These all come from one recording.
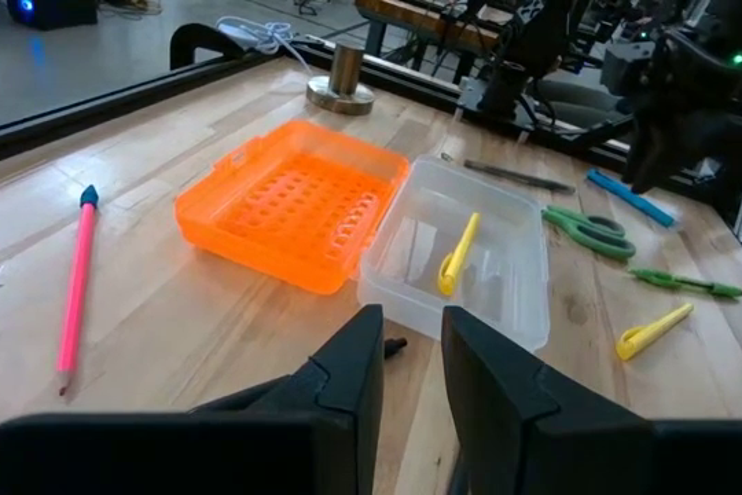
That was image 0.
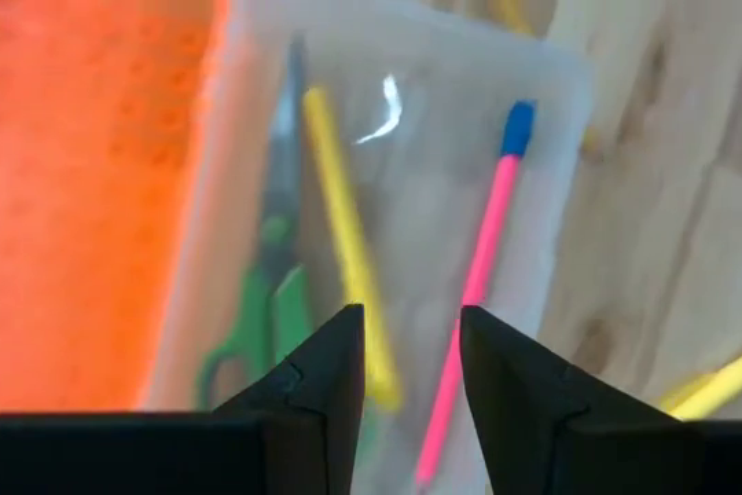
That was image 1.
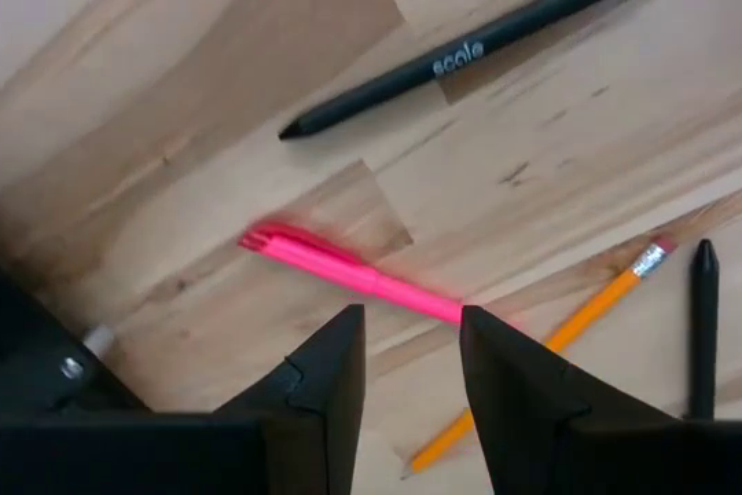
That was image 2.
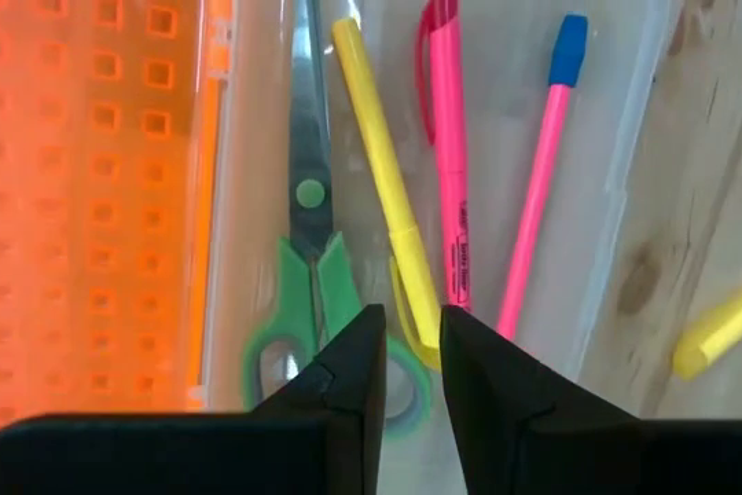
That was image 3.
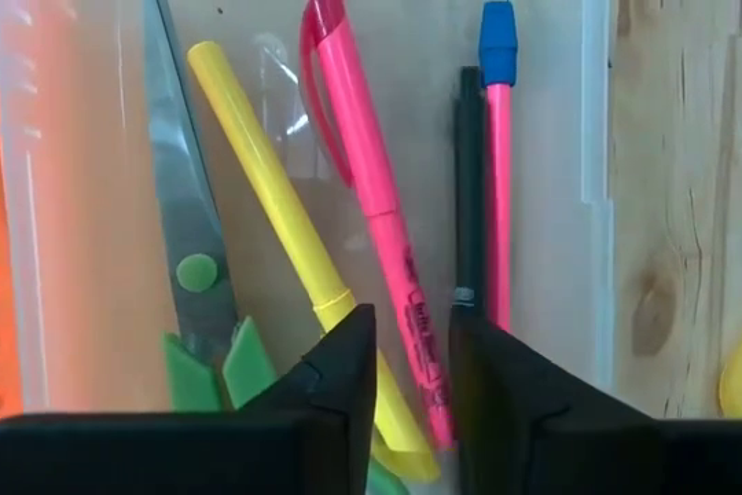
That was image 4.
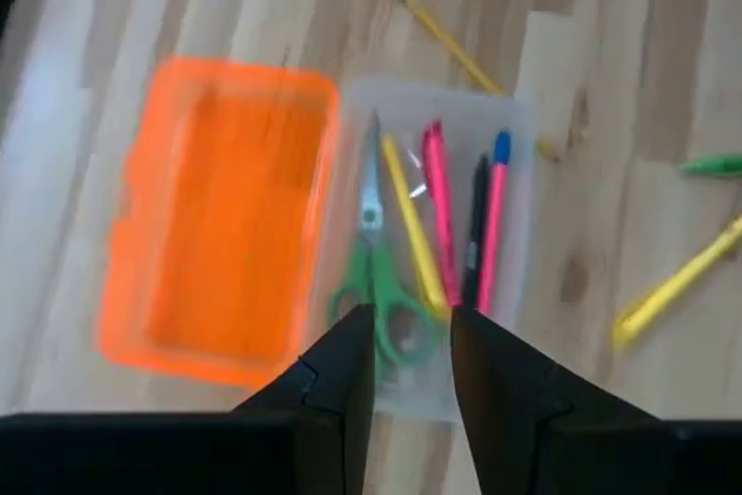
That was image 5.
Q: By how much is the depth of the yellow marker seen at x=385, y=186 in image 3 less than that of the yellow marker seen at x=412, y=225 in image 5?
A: 6 inches
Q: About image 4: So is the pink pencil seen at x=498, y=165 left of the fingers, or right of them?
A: right
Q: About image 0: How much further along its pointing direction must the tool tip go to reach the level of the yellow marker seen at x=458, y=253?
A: 10 inches
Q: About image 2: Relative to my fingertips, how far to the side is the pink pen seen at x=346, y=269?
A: left by 1 inch
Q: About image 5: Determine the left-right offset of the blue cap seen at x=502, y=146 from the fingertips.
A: right by 3 inches
